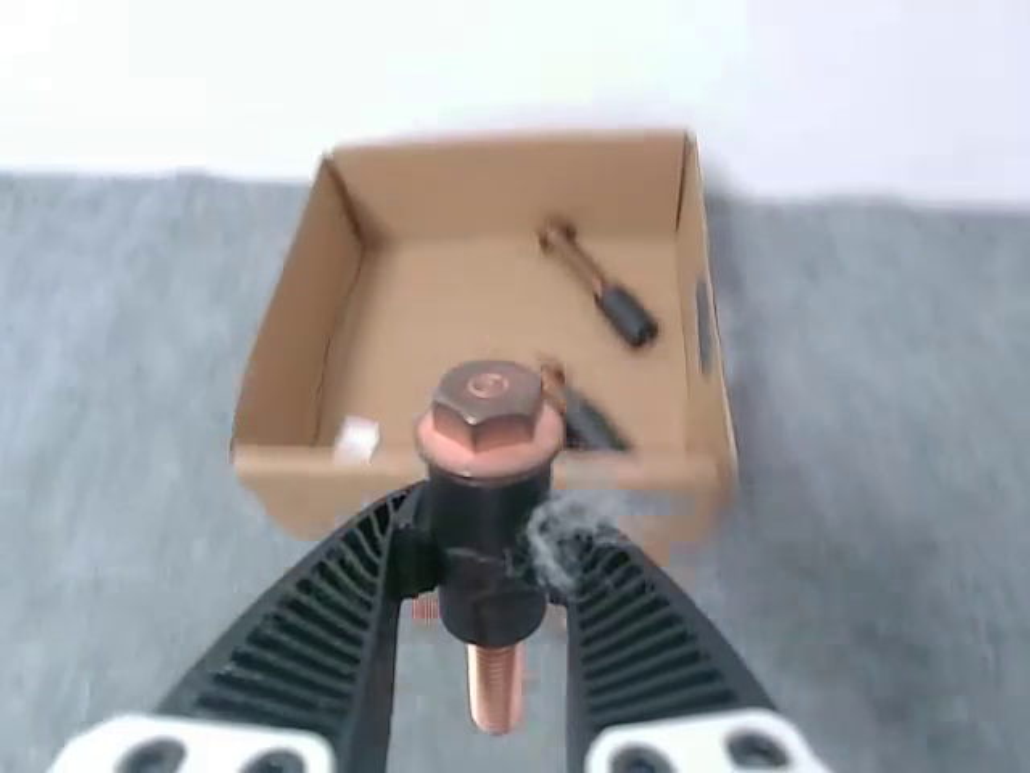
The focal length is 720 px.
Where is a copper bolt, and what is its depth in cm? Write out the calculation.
Position in the image: (494, 669)
Opposite edges: (469, 689), (522, 689)
Size in pixels = 522 - 469 = 53 px
True size ≈ 1.0 cm
Distance = focal length * true size / size in pixels = 720 * 1.0 / 53 = 13.6 cm
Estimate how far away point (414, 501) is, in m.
0.123
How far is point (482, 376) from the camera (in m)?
0.108
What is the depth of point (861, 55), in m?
0.352
